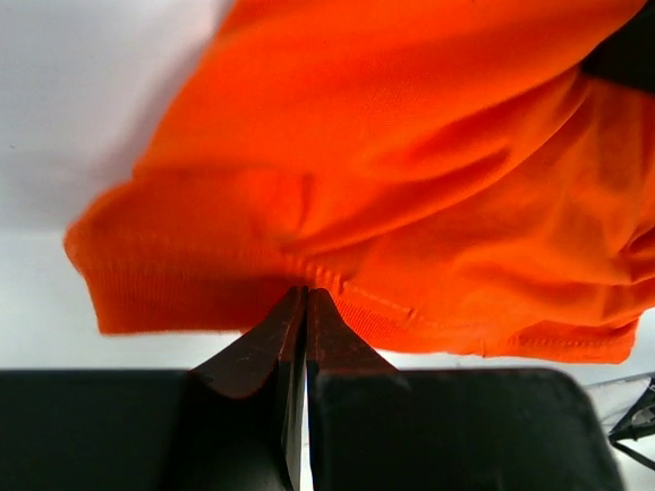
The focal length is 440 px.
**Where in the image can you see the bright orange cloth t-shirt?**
column 413, row 172

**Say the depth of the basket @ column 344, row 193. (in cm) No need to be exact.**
I don't see the basket anywhere in the frame.

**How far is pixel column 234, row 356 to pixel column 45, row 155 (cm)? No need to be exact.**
9 cm

